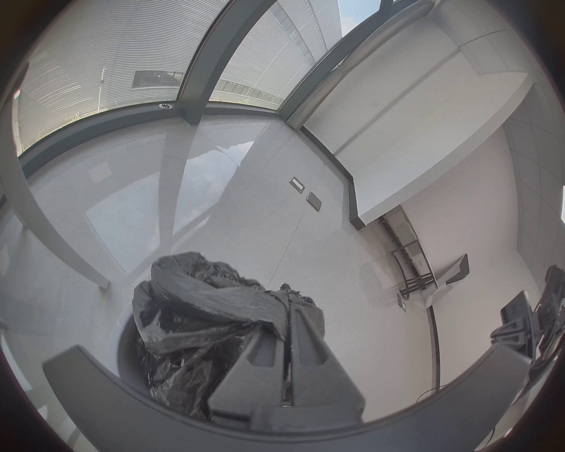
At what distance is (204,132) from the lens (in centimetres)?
69.0

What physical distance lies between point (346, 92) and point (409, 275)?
9.935 feet

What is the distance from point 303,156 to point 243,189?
1.005 m

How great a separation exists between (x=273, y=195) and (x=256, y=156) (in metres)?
0.309

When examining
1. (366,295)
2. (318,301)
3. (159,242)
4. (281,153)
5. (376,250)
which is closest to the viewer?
(159,242)

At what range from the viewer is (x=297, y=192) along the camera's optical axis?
0.969m

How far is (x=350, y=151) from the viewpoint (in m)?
1.995

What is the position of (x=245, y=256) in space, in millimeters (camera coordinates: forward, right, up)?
(511, -129, -100)

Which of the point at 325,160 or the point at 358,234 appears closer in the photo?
the point at 358,234

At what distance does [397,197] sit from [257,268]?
1.203m

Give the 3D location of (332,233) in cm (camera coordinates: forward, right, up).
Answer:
(99.2, 33.2, -4.1)

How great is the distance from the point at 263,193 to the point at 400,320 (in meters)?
1.640

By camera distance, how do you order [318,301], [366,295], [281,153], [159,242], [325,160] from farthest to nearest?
[325,160]
[281,153]
[366,295]
[318,301]
[159,242]

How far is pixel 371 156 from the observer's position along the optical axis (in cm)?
189.9

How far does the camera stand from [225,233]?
1.655 feet

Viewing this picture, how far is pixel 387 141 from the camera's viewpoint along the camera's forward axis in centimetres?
168.6

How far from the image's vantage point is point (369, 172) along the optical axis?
69.29 inches

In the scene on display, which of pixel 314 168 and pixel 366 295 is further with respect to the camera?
pixel 314 168

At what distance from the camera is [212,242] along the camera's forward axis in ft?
1.506

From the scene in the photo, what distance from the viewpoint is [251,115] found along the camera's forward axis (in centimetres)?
121.4

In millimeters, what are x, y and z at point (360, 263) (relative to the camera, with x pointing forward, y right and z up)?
(1050, 583, -273)

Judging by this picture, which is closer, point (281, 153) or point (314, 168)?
point (281, 153)

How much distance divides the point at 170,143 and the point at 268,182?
52.5 cm
